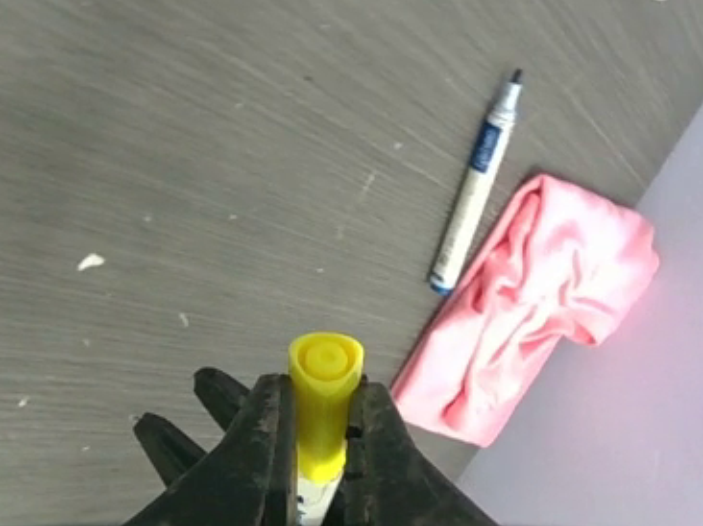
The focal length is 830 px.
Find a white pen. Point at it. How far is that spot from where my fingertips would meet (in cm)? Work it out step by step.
Where the fingertips would meet: pixel (315, 400), depth ≈ 14.9 cm
White pen: pixel (502, 114), depth ≈ 44.9 cm
Ahead = object depth - fingertip depth = 44.9 - 14.9 = 30.0 cm
Right of the fingertips ≈ 9.6 cm
Down from the fingertips ≈ -11.9 cm
Straight-line distance = √(ahead² + right² + down²) = √(30.0² + 9.6² + (-11.9)²) = 33.7 cm
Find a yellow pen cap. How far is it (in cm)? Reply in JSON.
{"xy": [327, 354], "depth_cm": 13.8}
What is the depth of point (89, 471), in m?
0.373
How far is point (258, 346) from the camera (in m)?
0.415
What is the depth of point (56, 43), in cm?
25.4
